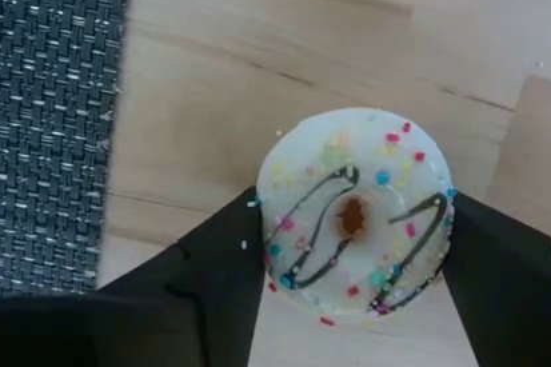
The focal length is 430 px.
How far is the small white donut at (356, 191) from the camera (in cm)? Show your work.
Physical size ≈ 4.6 cm
Edge pixels: (345, 108), (372, 317)
Size in the image = sqrt((372 - 345)^2 + (317 - 108)^2) = 211 px
Depth = focal length * physical size / size in the image = 430 * 4.6 / 211 = 9.4 cm
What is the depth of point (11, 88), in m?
0.104
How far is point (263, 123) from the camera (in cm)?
11.2
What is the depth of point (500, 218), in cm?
8.5
